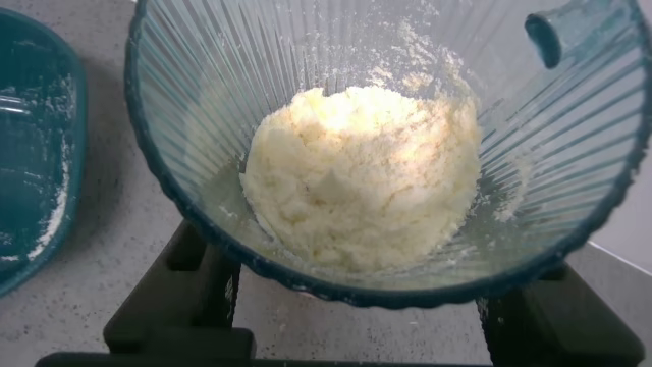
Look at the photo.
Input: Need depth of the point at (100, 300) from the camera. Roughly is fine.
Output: about 10 inches
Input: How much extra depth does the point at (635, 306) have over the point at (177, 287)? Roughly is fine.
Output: about 17 inches
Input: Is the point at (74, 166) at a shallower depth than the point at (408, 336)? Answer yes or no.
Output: yes
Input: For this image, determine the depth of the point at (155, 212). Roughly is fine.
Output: about 12 inches
